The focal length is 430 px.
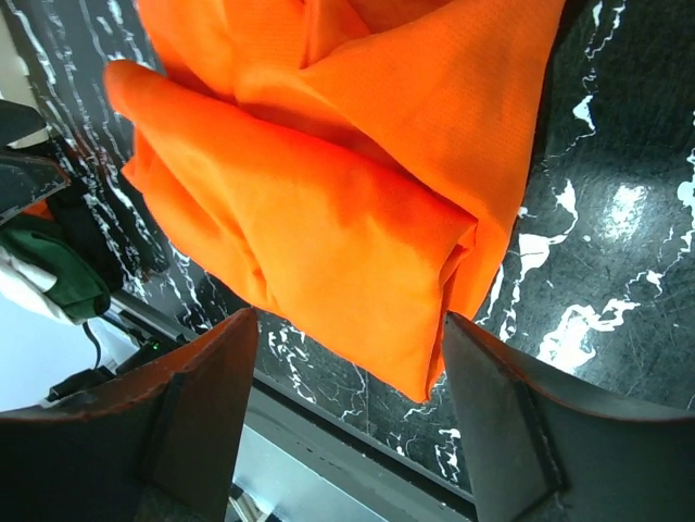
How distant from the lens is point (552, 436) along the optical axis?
66mm

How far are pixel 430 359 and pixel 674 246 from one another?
116mm

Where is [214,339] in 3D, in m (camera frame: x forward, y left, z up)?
(0.112, 0.036, -0.020)

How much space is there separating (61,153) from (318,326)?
1.163 ft

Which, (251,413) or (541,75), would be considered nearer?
(541,75)

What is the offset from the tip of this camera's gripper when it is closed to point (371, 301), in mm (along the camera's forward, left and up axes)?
(56, -11, 2)

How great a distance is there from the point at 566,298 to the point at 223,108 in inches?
7.20

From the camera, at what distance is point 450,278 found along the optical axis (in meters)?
0.195

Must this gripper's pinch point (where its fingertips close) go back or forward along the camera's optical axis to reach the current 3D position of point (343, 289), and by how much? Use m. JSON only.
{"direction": "forward", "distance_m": 0.062}

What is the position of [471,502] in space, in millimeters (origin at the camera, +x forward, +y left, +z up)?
(364, -104, -205)

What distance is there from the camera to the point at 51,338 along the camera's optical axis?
2.482 ft

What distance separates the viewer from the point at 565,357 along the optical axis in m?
0.211

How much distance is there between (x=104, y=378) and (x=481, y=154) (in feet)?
1.731

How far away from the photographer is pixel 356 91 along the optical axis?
137 mm

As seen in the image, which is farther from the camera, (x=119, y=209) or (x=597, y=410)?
(x=119, y=209)

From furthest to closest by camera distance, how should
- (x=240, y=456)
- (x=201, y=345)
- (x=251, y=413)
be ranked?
(x=240, y=456), (x=251, y=413), (x=201, y=345)

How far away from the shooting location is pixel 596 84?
139 mm

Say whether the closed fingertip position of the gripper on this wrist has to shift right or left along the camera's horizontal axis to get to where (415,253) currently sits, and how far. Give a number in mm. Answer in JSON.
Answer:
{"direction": "right", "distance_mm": 26}

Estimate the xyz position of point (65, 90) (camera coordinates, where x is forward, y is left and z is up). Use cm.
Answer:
(34.3, 23.4, 14.3)

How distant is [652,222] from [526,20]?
3.38 inches

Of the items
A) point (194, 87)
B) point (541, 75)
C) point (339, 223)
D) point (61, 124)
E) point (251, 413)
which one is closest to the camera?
point (541, 75)

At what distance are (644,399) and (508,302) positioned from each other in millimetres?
76

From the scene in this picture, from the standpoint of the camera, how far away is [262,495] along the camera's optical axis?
2.657ft

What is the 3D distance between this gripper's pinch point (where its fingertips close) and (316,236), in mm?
57

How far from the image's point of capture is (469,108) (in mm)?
139

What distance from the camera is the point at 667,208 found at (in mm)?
148

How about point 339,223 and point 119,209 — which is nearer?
point 339,223
